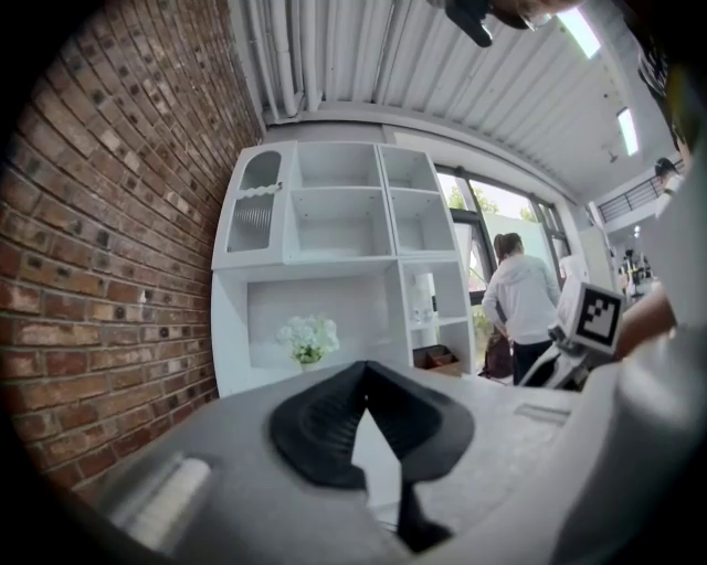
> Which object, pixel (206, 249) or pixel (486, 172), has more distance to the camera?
Pixel (486, 172), by depth.
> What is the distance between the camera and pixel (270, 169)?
Maybe 60.2 cm.
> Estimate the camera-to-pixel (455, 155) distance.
Estimated at 133.5 cm.
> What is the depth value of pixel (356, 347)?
Around 77.4 cm.
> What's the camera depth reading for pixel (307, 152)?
69.0 cm, roughly.
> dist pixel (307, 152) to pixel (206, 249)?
Approximately 66.1 cm.
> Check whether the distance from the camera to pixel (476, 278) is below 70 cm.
No.
